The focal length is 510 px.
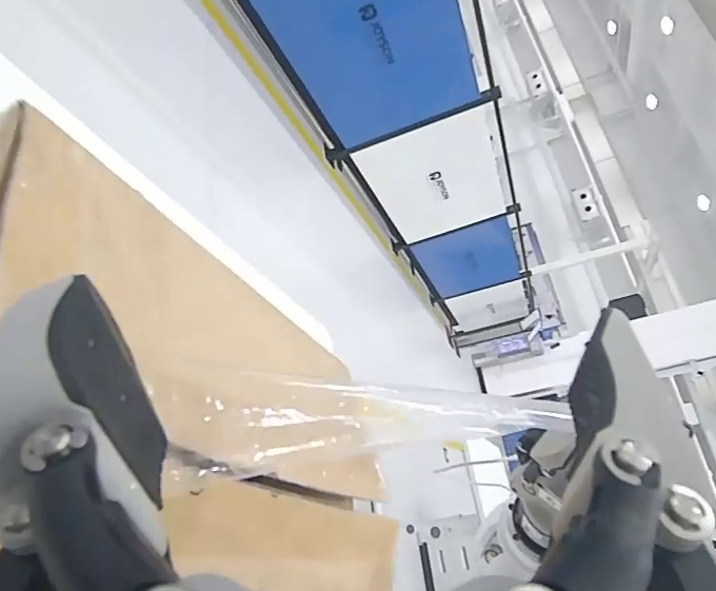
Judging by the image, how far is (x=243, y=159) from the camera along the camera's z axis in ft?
7.05

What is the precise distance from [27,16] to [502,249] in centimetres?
408.2

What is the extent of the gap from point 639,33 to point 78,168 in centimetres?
925.0

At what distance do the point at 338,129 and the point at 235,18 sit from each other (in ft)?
2.98

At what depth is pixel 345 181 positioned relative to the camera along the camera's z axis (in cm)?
351.7

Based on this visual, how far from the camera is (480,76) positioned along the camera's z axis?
9.430 feet

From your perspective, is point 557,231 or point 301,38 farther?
point 557,231

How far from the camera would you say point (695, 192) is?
24.099ft

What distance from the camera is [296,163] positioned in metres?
2.74

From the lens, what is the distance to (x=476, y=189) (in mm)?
3786

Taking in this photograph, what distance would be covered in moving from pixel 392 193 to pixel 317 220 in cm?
104.2

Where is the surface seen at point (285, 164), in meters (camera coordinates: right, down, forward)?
(-0.370, -0.679, 2.598)

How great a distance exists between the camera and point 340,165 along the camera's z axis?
3377 mm

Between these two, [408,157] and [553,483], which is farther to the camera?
[408,157]

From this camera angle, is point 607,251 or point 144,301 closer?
point 144,301

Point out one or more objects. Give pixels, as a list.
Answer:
- tape [341, 408]

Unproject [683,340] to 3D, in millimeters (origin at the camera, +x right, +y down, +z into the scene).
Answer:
(4003, 560, 6132)

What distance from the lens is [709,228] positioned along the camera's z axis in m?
7.14
